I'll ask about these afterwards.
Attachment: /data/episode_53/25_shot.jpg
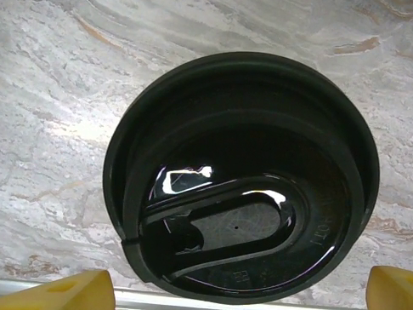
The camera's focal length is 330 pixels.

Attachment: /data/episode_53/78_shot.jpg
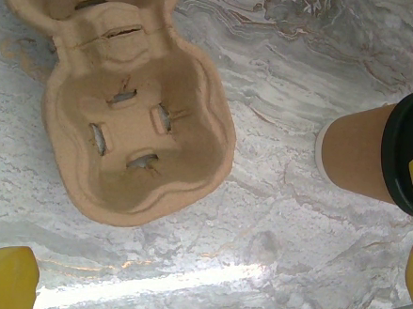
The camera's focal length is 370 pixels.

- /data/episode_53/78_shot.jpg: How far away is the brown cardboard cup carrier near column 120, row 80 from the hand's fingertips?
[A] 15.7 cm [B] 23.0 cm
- [A]
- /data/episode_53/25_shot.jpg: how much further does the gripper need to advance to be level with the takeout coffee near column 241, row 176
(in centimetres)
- 1.0 cm
